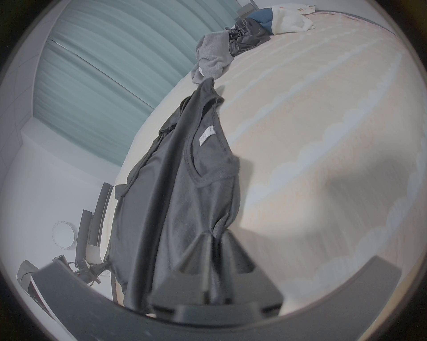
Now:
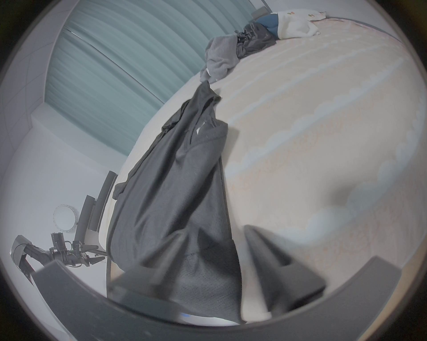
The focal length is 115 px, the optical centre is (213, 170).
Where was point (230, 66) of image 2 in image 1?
[225, 64]
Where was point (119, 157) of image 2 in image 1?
[113, 167]
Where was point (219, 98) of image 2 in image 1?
[222, 99]
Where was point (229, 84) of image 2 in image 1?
[230, 83]
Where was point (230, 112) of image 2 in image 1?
[239, 116]
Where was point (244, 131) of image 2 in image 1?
[266, 141]
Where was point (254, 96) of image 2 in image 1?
[265, 96]
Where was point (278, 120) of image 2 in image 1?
[304, 127]
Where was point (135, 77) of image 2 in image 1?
[123, 84]
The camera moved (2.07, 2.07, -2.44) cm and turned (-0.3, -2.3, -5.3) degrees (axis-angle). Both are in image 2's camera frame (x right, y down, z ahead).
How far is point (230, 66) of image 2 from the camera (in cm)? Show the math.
Match in image 1: (225, 64)
Lens distortion: too large to triangulate
Estimated depth ~ 27.8 cm
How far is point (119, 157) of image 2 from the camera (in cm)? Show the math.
Match in image 1: (113, 167)
Lens distortion: too large to triangulate
Estimated depth ~ 209.1 cm
